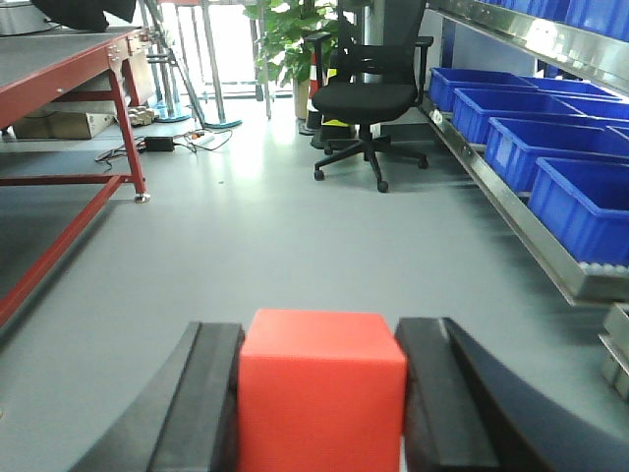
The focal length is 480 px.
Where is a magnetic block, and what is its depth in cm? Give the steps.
Position in the image: (321, 374)
Edges: (238, 390), (404, 390)
Span in pixels = 404 - 238 = 166 px
True span ≈ 3.1 cm
Depth = focal length × true span / span in pixels = 480 × 3.1 / 166 = 9.0 cm
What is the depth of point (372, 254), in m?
2.012
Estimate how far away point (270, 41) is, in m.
3.282
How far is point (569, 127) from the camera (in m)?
1.844
